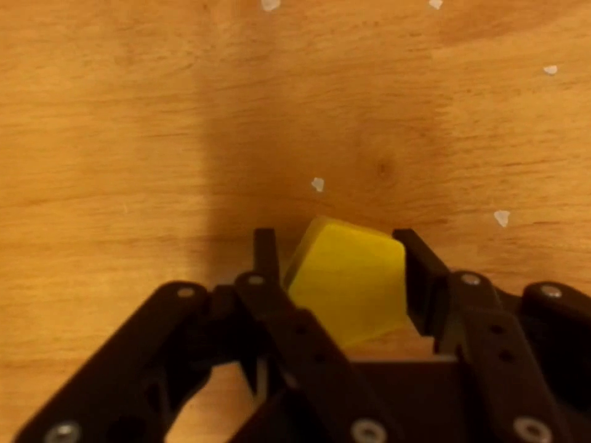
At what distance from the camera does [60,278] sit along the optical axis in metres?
0.189

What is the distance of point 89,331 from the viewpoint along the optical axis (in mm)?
190

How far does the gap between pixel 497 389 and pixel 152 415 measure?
0.199 feet

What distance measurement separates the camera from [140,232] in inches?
7.42

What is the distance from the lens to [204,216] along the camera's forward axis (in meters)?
0.188

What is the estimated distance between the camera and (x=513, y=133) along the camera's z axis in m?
0.188

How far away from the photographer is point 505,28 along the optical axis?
0.186 meters

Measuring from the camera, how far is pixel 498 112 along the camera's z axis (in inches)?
7.40

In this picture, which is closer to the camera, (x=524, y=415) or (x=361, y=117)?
(x=524, y=415)

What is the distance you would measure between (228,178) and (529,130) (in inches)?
4.82

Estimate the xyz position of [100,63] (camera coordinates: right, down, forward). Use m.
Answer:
(-0.082, -0.067, 0.185)

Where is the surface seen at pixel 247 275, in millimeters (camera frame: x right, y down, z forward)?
(-13, 15, 125)

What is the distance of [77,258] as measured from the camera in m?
0.188

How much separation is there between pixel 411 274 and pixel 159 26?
140 mm

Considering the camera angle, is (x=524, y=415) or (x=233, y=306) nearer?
(x=524, y=415)

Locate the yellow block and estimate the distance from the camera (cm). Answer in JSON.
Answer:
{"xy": [361, 289], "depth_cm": 14.8}

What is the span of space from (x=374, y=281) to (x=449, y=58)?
0.326 ft

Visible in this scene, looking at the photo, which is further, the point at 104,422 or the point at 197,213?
the point at 197,213
